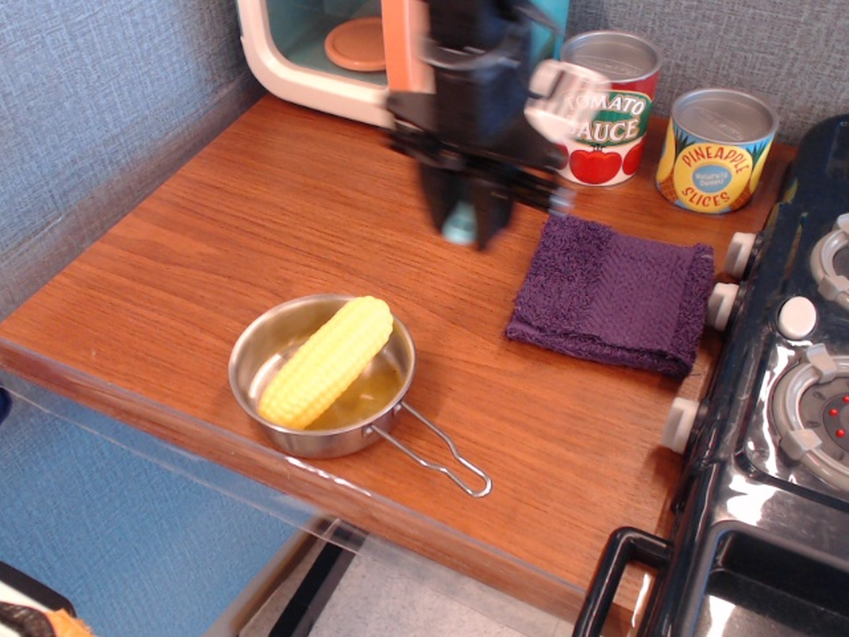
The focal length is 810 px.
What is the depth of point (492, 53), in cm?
33.5
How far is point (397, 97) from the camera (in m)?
0.397
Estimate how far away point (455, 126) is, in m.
0.367
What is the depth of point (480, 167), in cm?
38.6
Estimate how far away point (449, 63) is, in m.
0.333
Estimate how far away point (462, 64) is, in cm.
33.2
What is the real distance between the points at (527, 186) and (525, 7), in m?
0.079
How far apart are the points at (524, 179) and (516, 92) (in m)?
0.040
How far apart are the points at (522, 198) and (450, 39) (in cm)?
8.4
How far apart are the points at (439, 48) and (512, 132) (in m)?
0.055
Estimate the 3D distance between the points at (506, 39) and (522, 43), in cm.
1.7
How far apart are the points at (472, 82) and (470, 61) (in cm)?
1.1
